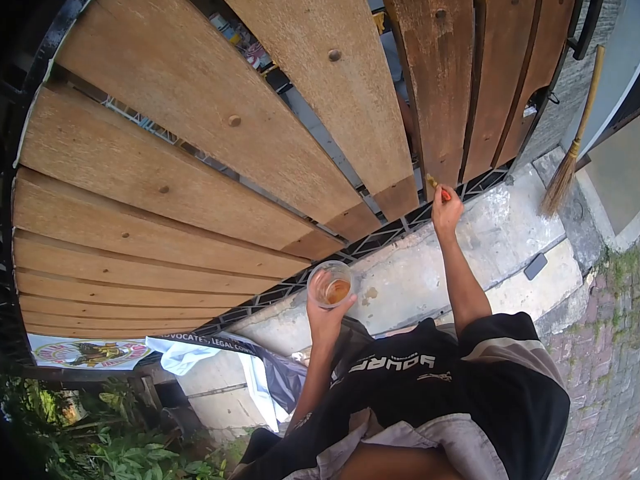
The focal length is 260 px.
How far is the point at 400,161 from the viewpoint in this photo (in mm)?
579

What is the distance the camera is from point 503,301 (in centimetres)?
107.7

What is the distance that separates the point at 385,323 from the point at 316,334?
96.7 centimetres

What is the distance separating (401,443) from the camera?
0.150m

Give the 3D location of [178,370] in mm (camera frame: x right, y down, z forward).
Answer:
(-1021, 885, 1412)

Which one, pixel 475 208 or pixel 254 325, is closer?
pixel 475 208

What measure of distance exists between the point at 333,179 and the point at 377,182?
14.4 cm

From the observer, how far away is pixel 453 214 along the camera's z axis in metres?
0.525

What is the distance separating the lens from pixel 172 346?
1.255 meters

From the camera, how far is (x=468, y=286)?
42.2 centimetres

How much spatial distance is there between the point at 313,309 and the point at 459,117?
0.526m

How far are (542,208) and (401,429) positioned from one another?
4.908 feet

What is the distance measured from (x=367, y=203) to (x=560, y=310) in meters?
1.370

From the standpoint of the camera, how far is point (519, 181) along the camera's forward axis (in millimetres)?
1076

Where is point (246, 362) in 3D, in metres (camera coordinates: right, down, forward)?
(-0.527, 0.826, 1.553)

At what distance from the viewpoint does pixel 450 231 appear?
520mm

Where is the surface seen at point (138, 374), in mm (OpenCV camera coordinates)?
(-2258, 1564, 2158)

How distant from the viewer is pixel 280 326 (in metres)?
1.507

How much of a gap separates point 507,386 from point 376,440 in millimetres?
128
